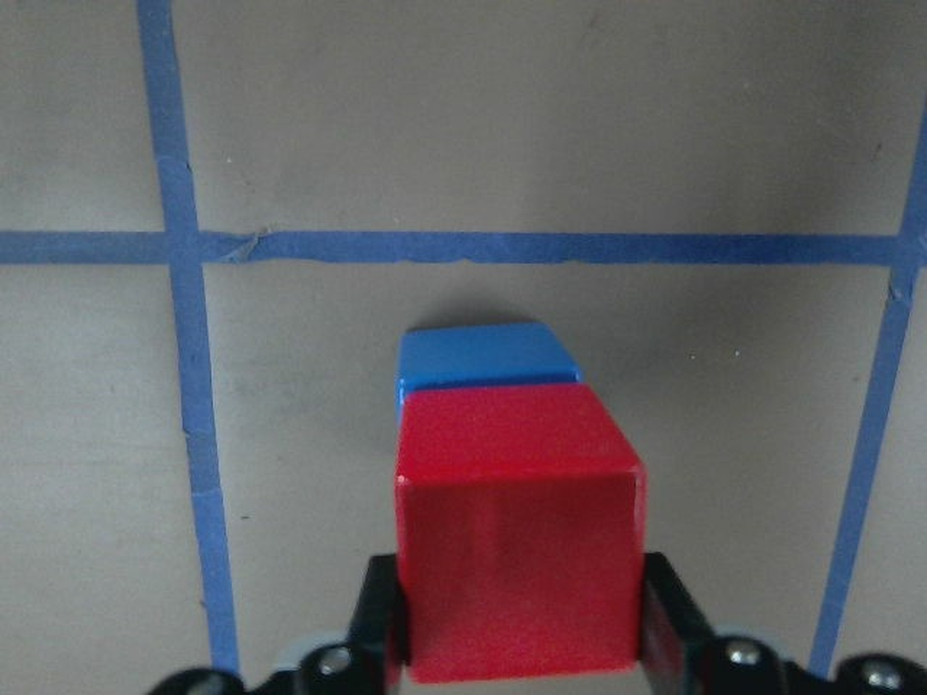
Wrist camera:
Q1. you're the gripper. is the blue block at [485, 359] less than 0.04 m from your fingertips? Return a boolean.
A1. False

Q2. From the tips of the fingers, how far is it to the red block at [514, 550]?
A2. The red block at [514, 550] is 34 mm away.

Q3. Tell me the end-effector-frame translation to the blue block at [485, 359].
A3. It's 7 mm left, 52 mm up and 34 mm forward.

